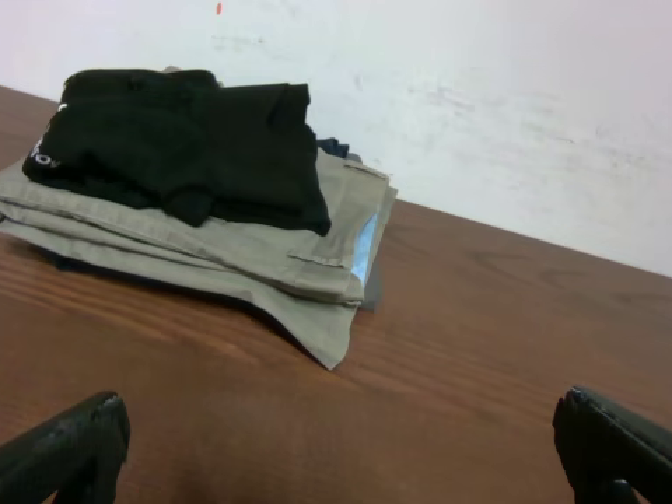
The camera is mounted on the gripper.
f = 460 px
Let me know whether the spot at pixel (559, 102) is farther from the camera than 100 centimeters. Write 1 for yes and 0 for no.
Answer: 0
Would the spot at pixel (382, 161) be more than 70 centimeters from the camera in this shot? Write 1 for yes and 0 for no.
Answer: 0
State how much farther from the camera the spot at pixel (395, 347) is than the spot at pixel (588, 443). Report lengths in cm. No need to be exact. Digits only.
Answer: 28
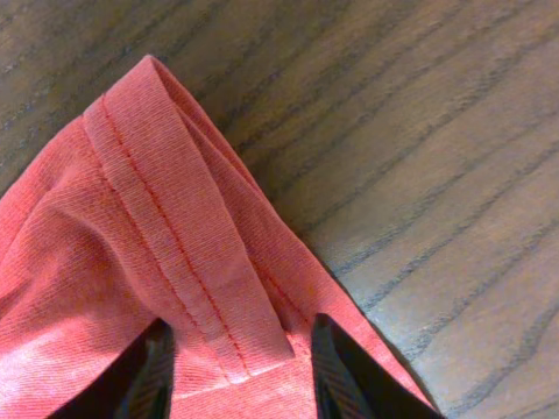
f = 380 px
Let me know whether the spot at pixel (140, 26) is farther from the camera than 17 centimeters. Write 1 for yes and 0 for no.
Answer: 0
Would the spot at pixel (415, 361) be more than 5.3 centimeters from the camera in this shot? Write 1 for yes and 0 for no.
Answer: 1
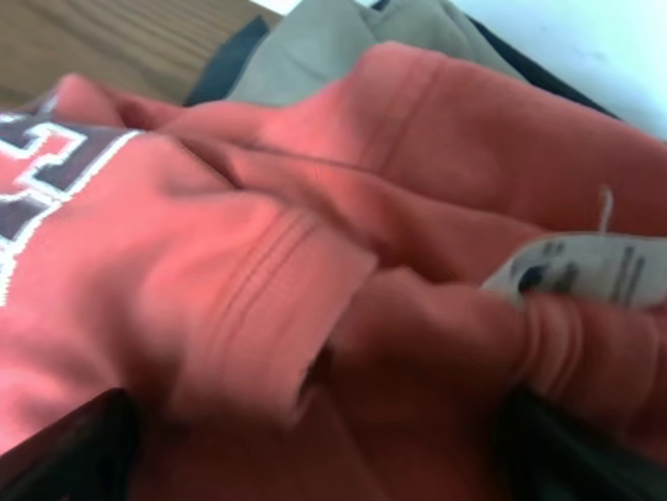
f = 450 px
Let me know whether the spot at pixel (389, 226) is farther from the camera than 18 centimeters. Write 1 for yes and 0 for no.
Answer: 0
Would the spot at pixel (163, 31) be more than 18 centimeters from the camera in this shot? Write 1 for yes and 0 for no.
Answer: 1
